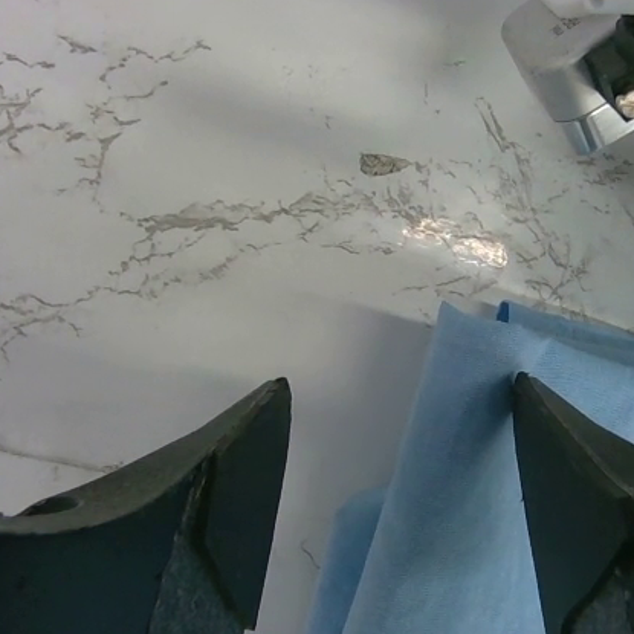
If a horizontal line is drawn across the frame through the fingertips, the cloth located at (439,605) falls below it.
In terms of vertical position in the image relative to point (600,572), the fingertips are further up.
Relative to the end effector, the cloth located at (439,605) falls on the right.
